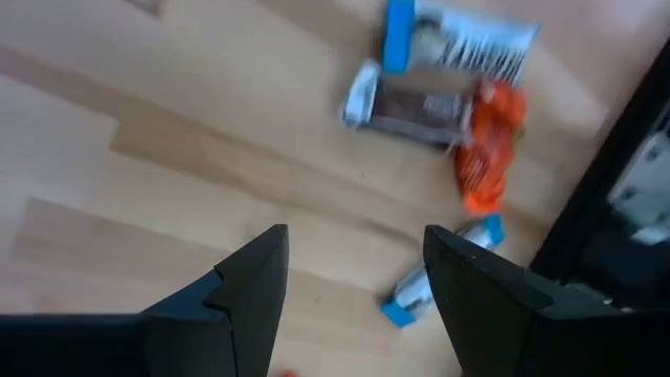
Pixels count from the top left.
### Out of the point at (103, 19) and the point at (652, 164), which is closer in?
point at (103, 19)

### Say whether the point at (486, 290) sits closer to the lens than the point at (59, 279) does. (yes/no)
yes

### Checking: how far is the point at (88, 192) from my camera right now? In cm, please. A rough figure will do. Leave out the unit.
14

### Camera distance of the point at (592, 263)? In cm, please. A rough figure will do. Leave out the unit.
23

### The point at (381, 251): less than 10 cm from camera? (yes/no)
no

